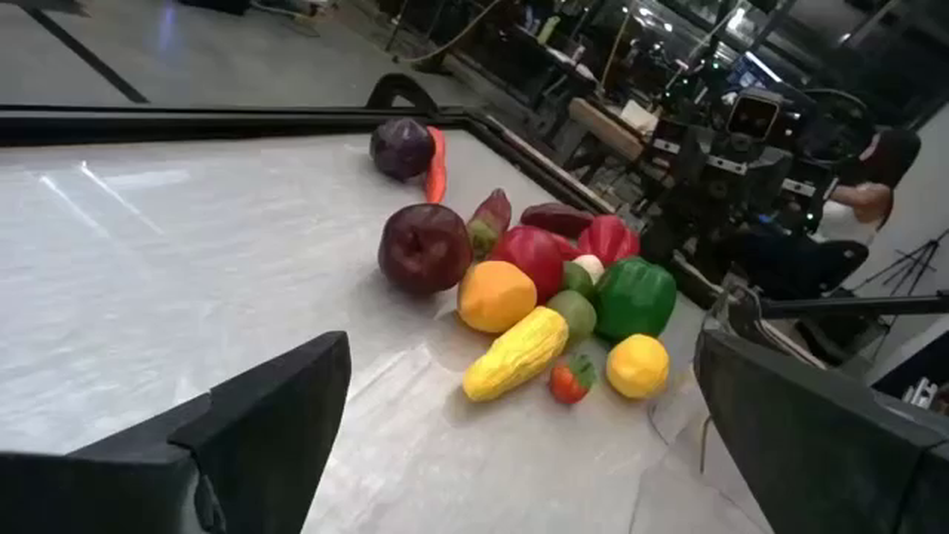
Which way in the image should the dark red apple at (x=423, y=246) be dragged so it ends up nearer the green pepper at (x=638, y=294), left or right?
right
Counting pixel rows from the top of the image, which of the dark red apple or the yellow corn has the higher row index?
the yellow corn
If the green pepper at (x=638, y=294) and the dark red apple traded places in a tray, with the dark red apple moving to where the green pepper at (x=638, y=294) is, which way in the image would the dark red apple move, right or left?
right
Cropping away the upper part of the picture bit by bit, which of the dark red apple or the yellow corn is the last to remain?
the yellow corn
